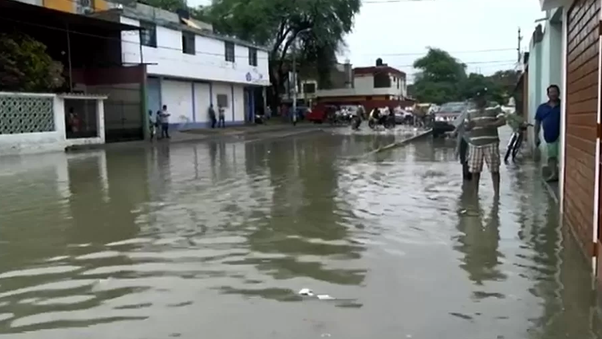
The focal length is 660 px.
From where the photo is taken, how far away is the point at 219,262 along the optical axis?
6247 millimetres

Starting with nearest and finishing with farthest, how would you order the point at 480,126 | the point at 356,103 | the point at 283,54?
the point at 480,126, the point at 283,54, the point at 356,103

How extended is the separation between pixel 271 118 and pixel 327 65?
608 centimetres

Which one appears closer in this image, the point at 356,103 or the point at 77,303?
the point at 77,303

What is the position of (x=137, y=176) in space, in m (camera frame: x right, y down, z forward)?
(-3.50, 0.15, 14.24)

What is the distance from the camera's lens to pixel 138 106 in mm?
31529

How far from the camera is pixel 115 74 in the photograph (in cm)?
3232

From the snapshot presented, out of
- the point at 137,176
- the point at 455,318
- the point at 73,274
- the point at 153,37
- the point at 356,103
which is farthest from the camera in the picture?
the point at 356,103

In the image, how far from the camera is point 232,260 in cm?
629

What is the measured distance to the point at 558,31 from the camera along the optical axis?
12854 millimetres

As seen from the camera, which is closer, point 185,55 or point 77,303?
point 77,303

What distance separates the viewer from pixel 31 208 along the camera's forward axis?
9753 mm

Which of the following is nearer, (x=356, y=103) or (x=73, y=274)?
(x=73, y=274)

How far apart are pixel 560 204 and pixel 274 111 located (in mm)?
47298

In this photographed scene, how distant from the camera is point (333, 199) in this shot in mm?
10072

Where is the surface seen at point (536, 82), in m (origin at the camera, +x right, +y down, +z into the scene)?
(5.72, -2.10, 16.13)

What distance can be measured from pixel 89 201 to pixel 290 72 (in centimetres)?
4519

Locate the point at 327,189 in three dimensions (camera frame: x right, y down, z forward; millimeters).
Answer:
(447, 338, 11384)

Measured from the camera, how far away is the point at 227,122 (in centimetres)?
4367

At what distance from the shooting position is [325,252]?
21.6ft

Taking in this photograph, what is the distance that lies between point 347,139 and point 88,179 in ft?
56.4

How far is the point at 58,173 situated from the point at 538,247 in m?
12.1

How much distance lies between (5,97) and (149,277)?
19247mm
